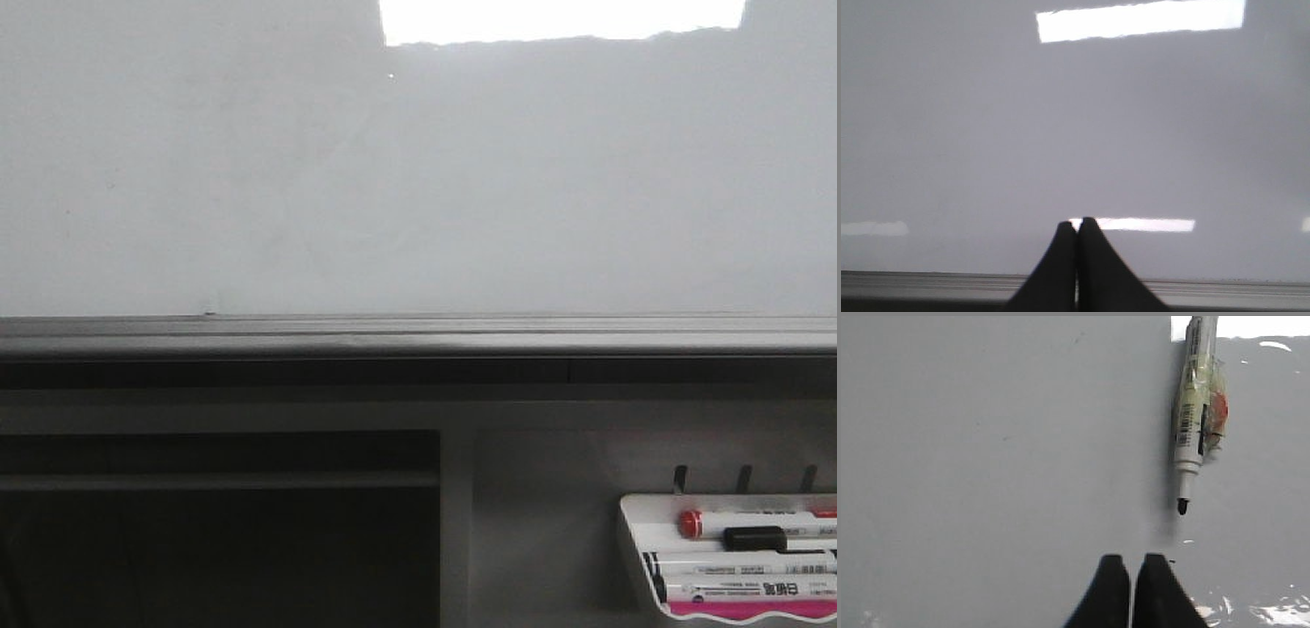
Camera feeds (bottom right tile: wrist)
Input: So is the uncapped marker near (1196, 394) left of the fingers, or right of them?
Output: Right.
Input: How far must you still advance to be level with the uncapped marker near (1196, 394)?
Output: Roughly 18 centimetres.
